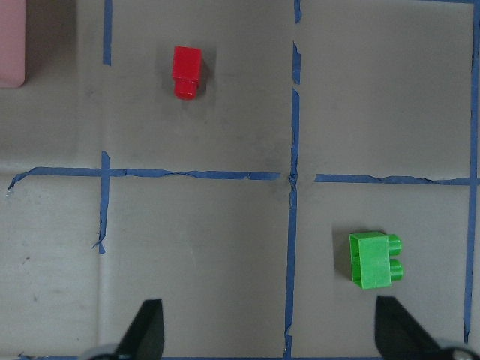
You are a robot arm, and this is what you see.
Tell me the up/down offset of the red block relative to the end effector's line of sight in the wrist image. In cm, please.
17.1 up
Which way should the end effector shift to line up with the red block, left or right?
left
how far do the fingers have to go forward to get to the red block
In cm, please. Digits only.
26.7
